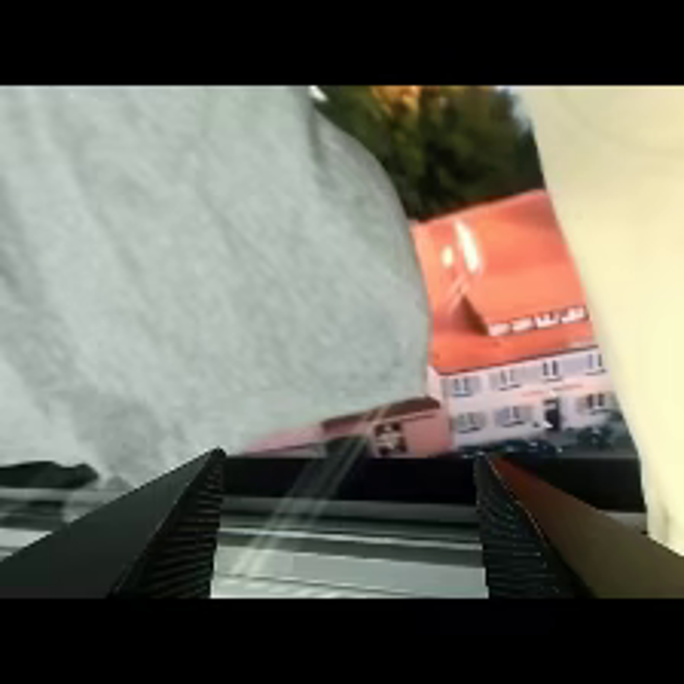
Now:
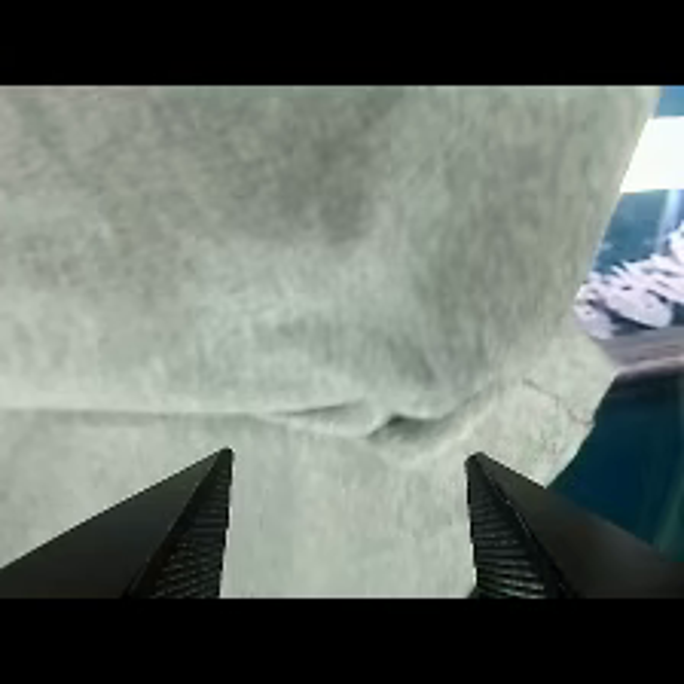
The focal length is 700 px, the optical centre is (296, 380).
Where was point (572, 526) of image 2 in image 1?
on the gripper
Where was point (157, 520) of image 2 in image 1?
on the gripper
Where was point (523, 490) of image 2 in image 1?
on the gripper
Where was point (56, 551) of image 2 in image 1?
on the gripper
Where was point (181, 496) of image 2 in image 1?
on the gripper
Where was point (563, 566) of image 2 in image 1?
on the gripper
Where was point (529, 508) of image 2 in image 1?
on the gripper
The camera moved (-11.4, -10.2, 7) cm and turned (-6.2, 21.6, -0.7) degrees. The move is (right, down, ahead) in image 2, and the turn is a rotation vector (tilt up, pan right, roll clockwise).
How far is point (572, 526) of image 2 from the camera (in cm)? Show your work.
Same point in image 1: it moves with the camera, so can't triangulate
Depth by eye ≈ 13.0 cm
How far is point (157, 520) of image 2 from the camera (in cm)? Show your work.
Same point in image 1: it moves with the camera, so can't triangulate
Depth by eye ≈ 13.1 cm
